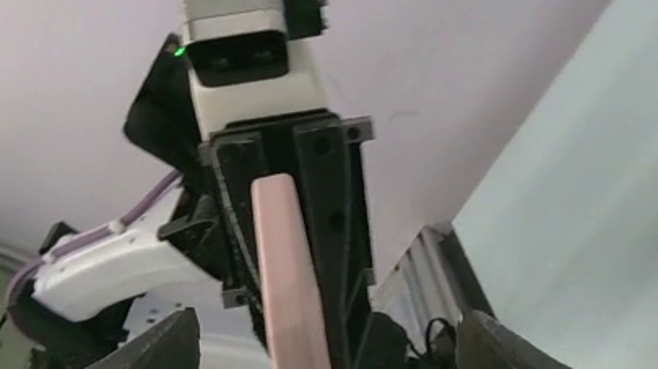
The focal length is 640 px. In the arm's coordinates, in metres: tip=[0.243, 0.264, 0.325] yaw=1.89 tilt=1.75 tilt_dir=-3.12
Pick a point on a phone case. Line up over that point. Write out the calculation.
Phone case: at (296, 342)
Where the gripper would land: below the image
Error right in the image ~ -0.019 m
Error up in the image ~ 0.013 m
Image right, in the arm's axes = (cos(yaw), sin(yaw)) = (cos(1.89), sin(1.89)) = (-0.314, 0.949)
Image up, in the arm's axes = (-sin(yaw), cos(yaw)) = (-0.949, -0.314)
Move = error right * image right + error up * image up = -0.019 * (-0.314, 0.949) + 0.013 * (-0.949, -0.314) = (-0.006, -0.022) m
New position = tip + move = (0.243, 0.264) + (-0.006, -0.022) = (0.237, 0.242) m
Length of the move = sqrt((-0.006)**2 + (-0.022)**2) = 0.023 m
Lined up before the move (within 0.02 m)? 0.023 >= 0.02, so no
